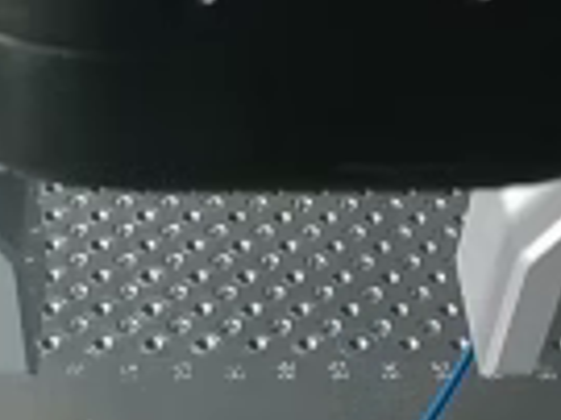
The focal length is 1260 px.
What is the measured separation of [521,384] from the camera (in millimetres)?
480

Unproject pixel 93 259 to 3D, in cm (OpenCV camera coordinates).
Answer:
(-7.7, 2.0, 51.6)

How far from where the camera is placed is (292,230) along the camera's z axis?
1.794ft

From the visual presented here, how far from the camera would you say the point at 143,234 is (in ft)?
1.75

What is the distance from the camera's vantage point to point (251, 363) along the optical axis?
474mm

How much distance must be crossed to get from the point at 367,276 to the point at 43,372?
14.4 centimetres

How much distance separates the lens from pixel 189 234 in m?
0.54

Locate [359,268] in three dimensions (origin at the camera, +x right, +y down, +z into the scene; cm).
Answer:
(3.3, 2.4, 53.0)

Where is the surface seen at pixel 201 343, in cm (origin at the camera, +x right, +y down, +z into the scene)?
(-3.0, 5.1, 48.3)

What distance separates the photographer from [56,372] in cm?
45.9

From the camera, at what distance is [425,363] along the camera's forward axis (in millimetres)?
485

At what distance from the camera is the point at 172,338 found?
481 millimetres

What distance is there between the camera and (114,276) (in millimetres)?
508
